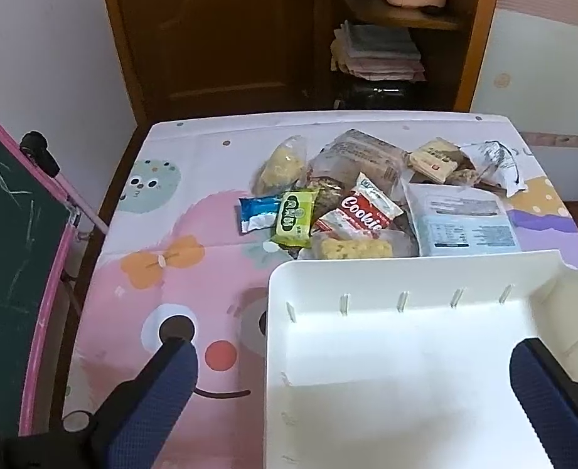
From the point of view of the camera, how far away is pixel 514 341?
34.9 centimetres

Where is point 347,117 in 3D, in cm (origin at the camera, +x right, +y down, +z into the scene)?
(9.6, -19.8, 62.7)

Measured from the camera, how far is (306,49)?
59.53 inches

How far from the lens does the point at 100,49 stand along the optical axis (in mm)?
1297

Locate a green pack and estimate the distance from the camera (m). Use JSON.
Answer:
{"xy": [295, 217], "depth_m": 0.451}

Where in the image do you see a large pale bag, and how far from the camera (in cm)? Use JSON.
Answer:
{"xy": [468, 226], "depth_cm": 41.6}

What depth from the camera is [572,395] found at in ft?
0.22

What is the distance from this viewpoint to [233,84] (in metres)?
1.64

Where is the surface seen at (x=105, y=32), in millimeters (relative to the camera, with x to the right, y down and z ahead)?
(-788, -813, 1308)

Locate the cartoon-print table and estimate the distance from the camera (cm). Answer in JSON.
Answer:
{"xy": [164, 286], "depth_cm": 43.6}

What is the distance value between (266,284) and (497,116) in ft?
1.75

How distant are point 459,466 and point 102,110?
1.60 metres

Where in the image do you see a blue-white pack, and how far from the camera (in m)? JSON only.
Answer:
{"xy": [258, 214], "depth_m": 0.469}

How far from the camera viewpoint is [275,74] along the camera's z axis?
160.8 centimetres

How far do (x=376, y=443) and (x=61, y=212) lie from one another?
688 millimetres

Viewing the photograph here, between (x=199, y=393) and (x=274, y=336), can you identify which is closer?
(x=274, y=336)

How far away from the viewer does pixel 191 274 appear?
445 mm

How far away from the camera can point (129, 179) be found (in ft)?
1.86

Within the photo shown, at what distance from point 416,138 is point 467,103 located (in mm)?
556

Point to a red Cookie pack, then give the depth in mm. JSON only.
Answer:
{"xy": [368, 210], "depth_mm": 434}

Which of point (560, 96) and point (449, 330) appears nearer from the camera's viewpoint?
point (449, 330)

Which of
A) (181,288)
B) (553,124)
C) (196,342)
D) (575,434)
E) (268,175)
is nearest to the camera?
(575,434)
